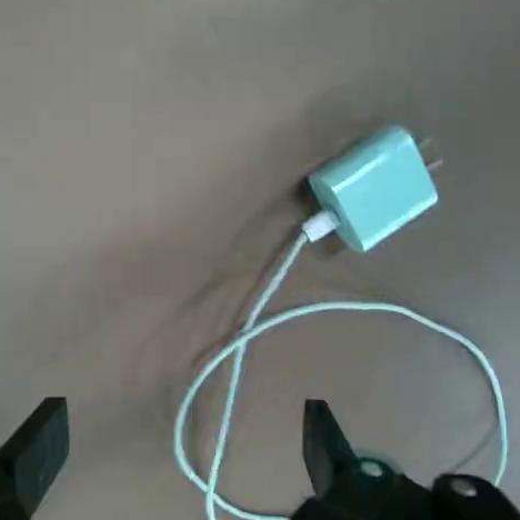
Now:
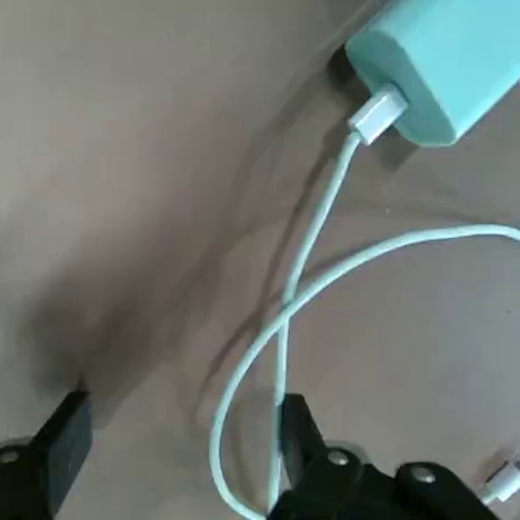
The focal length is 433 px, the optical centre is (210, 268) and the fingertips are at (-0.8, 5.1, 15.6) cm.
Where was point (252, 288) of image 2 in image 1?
[223, 319]
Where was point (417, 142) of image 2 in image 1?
[348, 244]
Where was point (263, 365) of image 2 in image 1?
[223, 369]
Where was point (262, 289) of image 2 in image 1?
[231, 319]
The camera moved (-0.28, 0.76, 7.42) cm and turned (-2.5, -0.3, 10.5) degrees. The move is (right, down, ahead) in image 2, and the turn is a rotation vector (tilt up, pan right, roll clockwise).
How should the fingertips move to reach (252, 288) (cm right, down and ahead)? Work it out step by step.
In image 1: (223, 319)
Lens distortion: small
With the camera's turn undone = (223, 319) rotated by (2.5, 0.3, -10.5) degrees = (233, 297)
Shift in x = 233 - 252 = -19 px
Pixels from centre = 233 - 210 = 23 px
Depth = (focal length * move right - pixels from centre * move ahead) / shift = (433 * (-0.28) - 23 * 7.42) / (-19) = (-121.24 - 170.66) / (-19) = -291.9 / (-19) = 15.4 cm
Right of the camera = (x - centre x) * depth / focal length = (252 - 210) * 15.4 / 433 = 1.5 cm
Down from the camera = (y - centre y) * depth / focal length = (288 - 268) * 15.4 / 433 = 0.7 cm
From the fingertips = (right, down, depth) - fingertips = (1.5, 0.7, 15.4) - (-0.8, 5.1, 15.6) = (2.3, -4.4, -0.2) cm
Between the fingers? no
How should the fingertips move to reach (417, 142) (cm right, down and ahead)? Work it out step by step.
In image 1: (348, 244)
Lens distortion: small
With the camera's turn undone = (348, 244) rotated by (2.5, 0.3, -10.5) degrees = (343, 200)
Shift in x = 343 - 417 = -74 px
Pixels from centre = 343 - 210 = 133 px
Depth = (focal length * move right - pixels from centre * move ahead) / shift = (433 * (-0.28) - 133 * 7.42) / (-74) = (-121.24 - 986.86) / (-74) = -1108.1 / (-74) = 15.0 cm
Right of the camera = (x - centre x) * depth / focal length = (417 - 210) * 15.0 / 433 = 7.2 cm
Down from the camera = (y - centre y) * depth / focal length = (142 - 268) * 15.0 / 433 = -4.4 cm
From the fingertips = (right, down, depth) - fingertips = (7.2, -4.4, 15.0) - (-0.8, 5.1, 15.6) = (8.0, -9.5, -0.6) cm
Between the fingers? no
